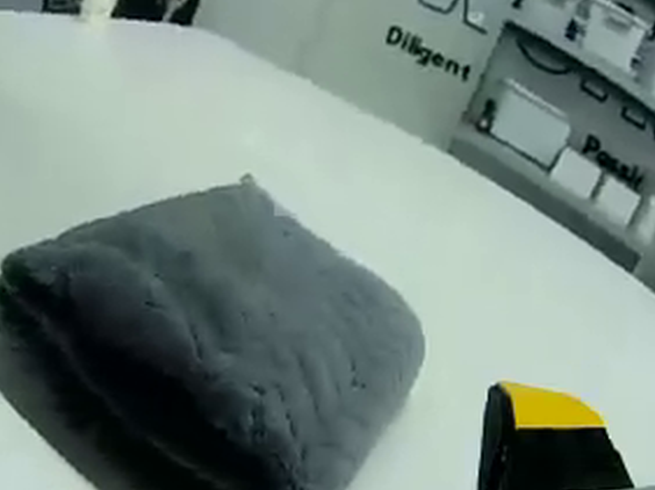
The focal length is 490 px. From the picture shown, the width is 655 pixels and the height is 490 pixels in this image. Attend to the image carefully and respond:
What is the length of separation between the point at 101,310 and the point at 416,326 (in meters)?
0.19

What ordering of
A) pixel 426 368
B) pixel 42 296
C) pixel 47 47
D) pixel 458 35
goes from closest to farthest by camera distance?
pixel 42 296 < pixel 426 368 < pixel 47 47 < pixel 458 35

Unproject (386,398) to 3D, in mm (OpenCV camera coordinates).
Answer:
(31, 73, 227)

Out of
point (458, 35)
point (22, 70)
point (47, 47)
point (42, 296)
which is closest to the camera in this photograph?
point (42, 296)

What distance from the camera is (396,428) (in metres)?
0.30

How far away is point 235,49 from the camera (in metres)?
1.15

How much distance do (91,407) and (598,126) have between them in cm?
286.1

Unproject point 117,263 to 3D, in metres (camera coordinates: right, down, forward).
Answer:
(-0.087, 0.009, 0.193)

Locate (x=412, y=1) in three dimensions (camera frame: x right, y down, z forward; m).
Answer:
(0.548, -1.329, 2.531)

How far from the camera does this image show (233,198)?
12.23 inches

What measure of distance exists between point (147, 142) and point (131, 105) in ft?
0.33

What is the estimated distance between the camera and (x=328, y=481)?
6.60 inches

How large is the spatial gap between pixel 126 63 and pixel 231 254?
556mm

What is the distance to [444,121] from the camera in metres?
2.70

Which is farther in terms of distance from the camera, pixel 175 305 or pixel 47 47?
pixel 47 47

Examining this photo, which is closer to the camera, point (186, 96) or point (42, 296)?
point (42, 296)

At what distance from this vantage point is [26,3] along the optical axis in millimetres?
1867

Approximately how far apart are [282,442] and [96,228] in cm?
13.1

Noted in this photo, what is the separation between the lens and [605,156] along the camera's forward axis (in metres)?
2.47

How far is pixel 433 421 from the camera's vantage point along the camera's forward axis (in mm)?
319

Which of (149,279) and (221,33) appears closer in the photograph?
(149,279)

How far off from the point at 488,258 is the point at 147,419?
1.835 feet

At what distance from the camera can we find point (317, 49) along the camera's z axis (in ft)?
9.03
